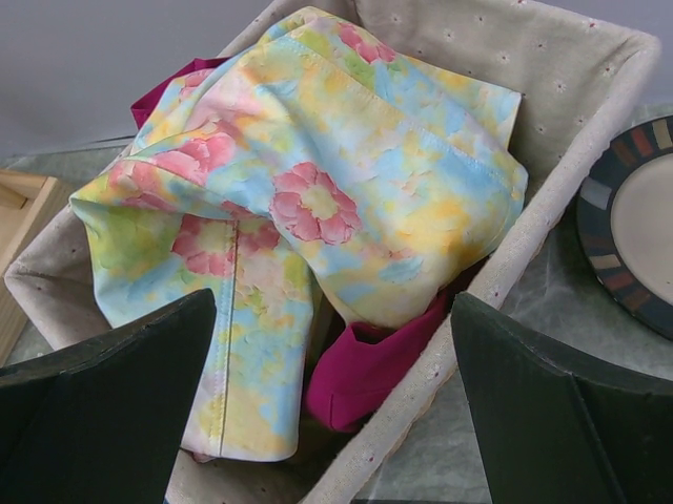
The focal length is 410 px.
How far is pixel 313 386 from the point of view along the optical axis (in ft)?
0.730

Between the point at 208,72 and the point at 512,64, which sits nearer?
the point at 208,72

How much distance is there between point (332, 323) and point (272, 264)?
0.053m

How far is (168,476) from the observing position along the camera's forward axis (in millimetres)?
113

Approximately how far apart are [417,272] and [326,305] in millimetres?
60

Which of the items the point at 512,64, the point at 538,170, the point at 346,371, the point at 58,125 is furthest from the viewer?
the point at 58,125

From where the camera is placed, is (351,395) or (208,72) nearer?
(351,395)

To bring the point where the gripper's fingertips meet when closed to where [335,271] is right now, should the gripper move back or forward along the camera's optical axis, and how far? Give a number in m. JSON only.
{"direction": "forward", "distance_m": 0.041}

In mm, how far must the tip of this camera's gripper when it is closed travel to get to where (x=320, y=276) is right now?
42

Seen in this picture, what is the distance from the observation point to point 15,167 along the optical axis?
58.1cm

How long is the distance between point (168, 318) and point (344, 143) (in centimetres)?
14.8

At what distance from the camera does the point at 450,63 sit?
0.341 metres

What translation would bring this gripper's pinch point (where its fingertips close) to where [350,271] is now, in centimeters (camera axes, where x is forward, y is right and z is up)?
(4.4, 0.8, 0.8)

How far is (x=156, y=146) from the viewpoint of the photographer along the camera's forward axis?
187 millimetres

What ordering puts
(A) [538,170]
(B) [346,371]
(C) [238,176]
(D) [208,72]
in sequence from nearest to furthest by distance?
1. (C) [238,176]
2. (B) [346,371]
3. (D) [208,72]
4. (A) [538,170]

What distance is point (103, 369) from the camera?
8.3cm

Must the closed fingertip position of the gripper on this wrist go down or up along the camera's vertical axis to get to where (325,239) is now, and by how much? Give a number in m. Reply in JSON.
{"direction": "up", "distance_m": 0.023}

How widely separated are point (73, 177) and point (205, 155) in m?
0.479

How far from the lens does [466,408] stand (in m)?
0.341

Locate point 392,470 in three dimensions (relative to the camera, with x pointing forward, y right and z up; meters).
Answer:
(0.334, 0.039, -0.180)

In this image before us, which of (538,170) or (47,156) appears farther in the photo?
(47,156)

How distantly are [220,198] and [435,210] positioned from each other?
114 mm

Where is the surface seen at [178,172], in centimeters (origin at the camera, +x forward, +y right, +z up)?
(17.7, -7.1, 3.3)

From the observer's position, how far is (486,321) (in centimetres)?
11.2

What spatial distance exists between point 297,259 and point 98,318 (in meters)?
0.159

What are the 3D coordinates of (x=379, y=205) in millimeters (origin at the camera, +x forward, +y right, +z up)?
(223, 19, 24)

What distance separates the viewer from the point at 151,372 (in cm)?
10.3
